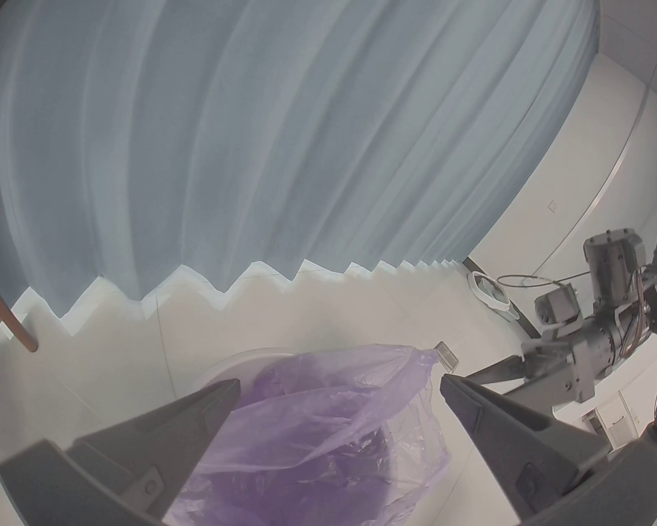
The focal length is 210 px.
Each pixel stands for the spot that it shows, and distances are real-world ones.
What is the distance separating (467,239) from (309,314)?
1316 millimetres

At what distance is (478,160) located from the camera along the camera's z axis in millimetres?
732

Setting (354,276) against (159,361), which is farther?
(354,276)

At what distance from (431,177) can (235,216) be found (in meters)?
0.640

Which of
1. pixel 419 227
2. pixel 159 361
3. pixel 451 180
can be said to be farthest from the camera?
pixel 419 227

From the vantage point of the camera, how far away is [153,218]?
30.8cm

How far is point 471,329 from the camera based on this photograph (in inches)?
38.46

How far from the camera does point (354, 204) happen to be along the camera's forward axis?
0.594m

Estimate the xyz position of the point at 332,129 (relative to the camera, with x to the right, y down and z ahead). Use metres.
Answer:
(0.006, -0.277, 0.405)

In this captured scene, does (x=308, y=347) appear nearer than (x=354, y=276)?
Yes

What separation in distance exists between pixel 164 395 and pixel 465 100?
40.21 inches

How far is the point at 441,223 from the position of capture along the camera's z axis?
96.5cm

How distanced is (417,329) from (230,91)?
2.878 feet

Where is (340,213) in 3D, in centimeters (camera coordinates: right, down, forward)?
(3.4, -14.2, 61.0)

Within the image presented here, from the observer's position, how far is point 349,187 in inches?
22.01

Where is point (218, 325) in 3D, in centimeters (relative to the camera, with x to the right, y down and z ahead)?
(-25.3, 14.0, 44.6)

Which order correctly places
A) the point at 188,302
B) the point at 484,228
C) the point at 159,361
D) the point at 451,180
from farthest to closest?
the point at 484,228 > the point at 451,180 > the point at 188,302 > the point at 159,361

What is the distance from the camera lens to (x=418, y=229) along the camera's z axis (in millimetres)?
895

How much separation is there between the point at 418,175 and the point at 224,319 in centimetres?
69.5

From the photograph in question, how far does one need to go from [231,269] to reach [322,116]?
1.249ft

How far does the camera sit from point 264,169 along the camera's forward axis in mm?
331

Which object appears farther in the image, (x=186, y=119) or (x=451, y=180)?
(x=451, y=180)

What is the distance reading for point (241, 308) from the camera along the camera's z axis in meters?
0.511
